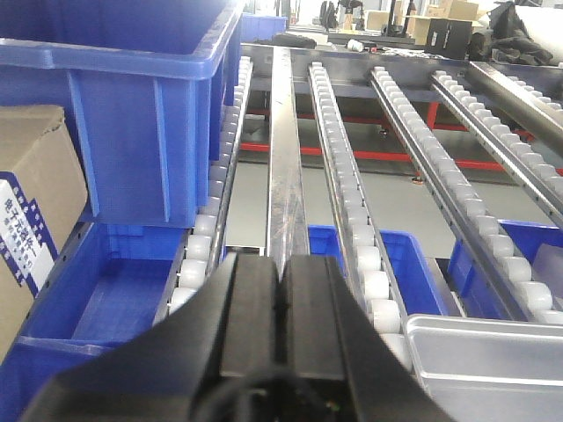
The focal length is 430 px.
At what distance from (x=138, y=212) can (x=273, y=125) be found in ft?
1.063

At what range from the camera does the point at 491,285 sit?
456mm

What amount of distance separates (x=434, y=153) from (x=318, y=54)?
51.8 cm

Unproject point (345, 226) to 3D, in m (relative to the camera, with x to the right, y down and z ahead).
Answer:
(0.084, 0.040, 0.493)

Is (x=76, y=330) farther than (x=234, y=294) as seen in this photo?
Yes

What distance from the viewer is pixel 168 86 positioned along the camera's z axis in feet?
1.124

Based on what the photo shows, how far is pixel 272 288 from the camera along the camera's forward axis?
10.0cm

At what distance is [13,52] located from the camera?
1.021 ft

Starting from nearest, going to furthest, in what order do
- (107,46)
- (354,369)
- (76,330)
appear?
(354,369) → (107,46) → (76,330)

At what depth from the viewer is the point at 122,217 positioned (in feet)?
1.365

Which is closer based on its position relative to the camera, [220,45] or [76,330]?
[220,45]

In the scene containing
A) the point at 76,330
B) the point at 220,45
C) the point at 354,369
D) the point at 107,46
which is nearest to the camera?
the point at 354,369

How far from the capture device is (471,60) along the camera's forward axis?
119.7 centimetres

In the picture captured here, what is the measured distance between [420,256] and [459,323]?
2.649ft

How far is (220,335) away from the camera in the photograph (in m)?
0.080

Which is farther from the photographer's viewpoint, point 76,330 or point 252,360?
point 76,330

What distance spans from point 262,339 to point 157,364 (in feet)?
0.076

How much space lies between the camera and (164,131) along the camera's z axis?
0.367 m

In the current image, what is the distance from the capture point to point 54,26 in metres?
0.712

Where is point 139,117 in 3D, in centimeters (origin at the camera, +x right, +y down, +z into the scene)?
(-10.9, -6.1, 35.9)

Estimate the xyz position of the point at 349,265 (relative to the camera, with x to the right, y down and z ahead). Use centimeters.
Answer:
(8.0, 7.6, 44.5)

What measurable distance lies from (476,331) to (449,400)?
60 millimetres

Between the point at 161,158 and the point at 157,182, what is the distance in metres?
0.029
